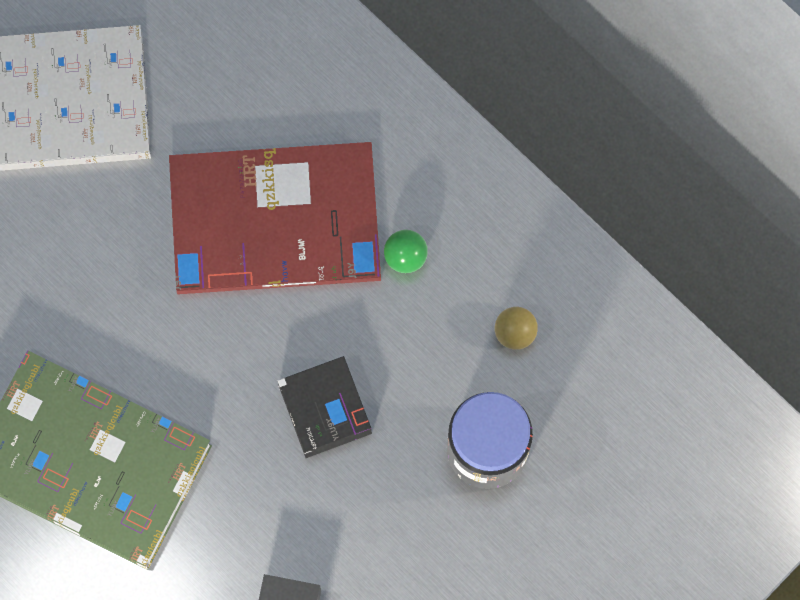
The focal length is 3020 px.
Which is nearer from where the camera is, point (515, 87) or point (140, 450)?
point (140, 450)

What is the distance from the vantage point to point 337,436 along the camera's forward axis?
9.682 ft

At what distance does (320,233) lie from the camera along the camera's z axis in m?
3.012

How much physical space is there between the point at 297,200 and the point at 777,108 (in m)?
0.485

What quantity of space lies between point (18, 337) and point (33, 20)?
0.329 meters

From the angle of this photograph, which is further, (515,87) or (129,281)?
(515,87)

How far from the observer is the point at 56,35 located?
304.6cm

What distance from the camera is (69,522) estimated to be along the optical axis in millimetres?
2935

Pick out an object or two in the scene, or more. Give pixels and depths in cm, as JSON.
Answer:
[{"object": "jar", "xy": [489, 440], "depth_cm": 286.9}, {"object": "box", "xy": [324, 407], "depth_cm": 295.7}]

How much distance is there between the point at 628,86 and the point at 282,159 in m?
0.467

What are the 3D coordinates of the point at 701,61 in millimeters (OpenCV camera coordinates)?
(303, -239, 3027)

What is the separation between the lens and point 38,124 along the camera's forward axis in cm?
302.7

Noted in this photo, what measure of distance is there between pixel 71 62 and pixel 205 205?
7.88 inches

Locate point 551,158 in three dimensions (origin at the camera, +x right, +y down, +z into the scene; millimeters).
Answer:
(192, -180, 3827)

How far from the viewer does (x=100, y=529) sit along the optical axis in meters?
2.933

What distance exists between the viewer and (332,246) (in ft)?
9.874

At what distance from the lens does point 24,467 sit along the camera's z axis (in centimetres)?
294.6
